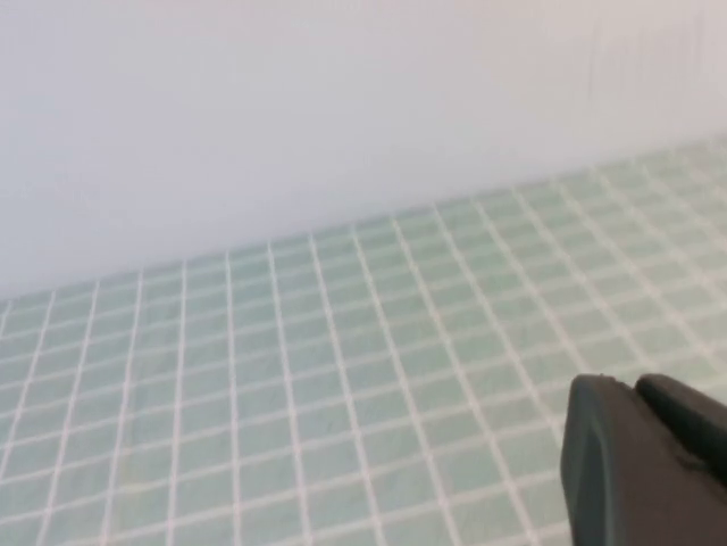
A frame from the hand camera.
Looking at this photo, what's the depth of pixel column 73, row 247? (Unit: centimetres)
Answer:
75.1 cm
How far is pixel column 508, row 94 from me, looking through this camera? (Unit: centimetres)
Answer:
74.4 cm
how far away is pixel column 190, row 56 from the camera in this shot
(Unit: centimetres)
Answer:
64.7 cm
depth from camera for pixel column 247, row 314
(Unit: centimetres)
Answer:
68.7 cm
